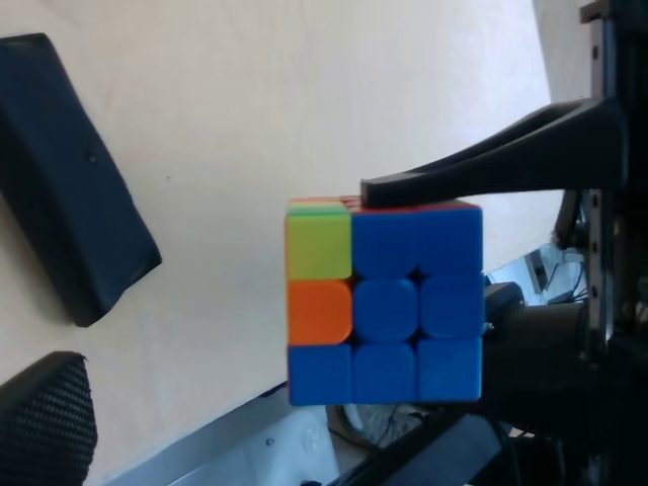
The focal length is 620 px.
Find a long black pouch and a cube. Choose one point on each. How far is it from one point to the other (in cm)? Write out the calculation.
Long black pouch: at (71, 172), depth ≈ 36.2 cm
Cube: at (385, 305), depth ≈ 15.4 cm
Offset in the image plane ≈ 17.3 cm
Depth offset = 36.2 - 15.4 = 20.8 cm
Total distance = √(offset in the image plane² + depth offset²) = √(17.3² + 20.8²) = 27.1 cm
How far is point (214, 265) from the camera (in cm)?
46.5
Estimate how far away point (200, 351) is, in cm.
45.0
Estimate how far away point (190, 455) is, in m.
0.601
